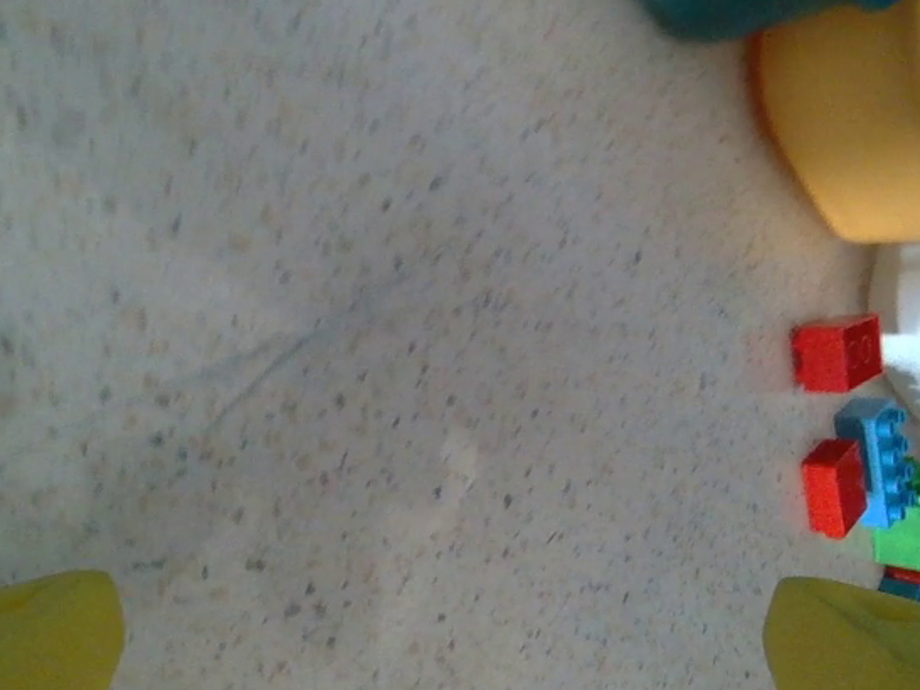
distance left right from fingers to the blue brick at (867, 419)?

right 0.219 metres

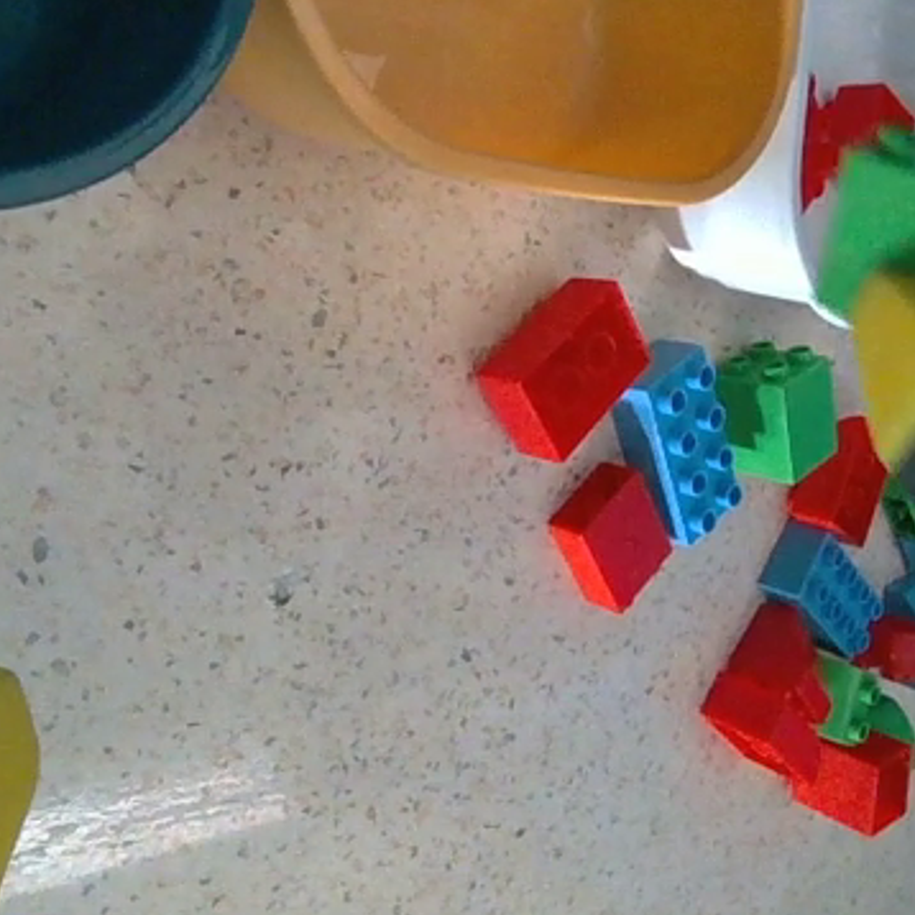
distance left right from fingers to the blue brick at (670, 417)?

right 0.054 metres

